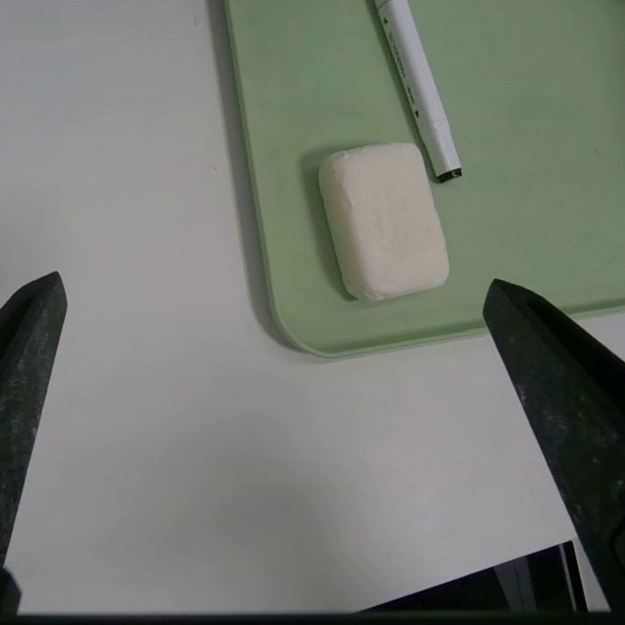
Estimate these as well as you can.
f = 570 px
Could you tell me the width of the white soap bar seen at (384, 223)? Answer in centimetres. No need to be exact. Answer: About 6 cm
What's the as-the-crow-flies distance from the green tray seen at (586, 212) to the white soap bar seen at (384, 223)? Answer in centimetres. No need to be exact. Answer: About 18 cm
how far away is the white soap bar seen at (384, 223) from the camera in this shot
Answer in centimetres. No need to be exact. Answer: About 31 cm
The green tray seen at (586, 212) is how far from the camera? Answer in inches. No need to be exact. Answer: About 15 in
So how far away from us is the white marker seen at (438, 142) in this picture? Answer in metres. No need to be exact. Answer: About 0.34 m
